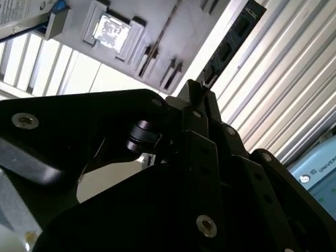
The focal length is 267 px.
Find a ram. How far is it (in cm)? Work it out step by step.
Location: (235, 37)
Edge pixels: (204, 82), (257, 4)
Size in the image = √((257 − 204)² + (82 − 4)²) = 94 px
Actual size ≈ 5.0 cm
Depth = focal length × actual size / size in the image = 267 × 5.0 / 94 = 14.2 cm
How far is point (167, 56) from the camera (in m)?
0.341
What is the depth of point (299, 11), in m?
0.317
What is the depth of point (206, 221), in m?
0.064
